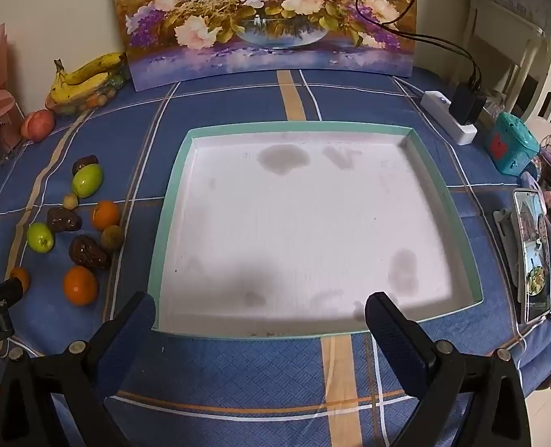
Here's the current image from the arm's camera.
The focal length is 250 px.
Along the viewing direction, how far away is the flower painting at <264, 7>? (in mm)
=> around 315 millimetres
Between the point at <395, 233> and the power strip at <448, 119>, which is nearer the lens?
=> the point at <395, 233>
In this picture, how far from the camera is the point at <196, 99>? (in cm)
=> around 35.6 centimetres
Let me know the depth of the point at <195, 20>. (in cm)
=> around 31.9 centimetres
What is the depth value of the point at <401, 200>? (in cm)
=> around 25.0 centimetres
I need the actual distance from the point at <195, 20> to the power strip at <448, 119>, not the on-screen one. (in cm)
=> around 46.6 centimetres
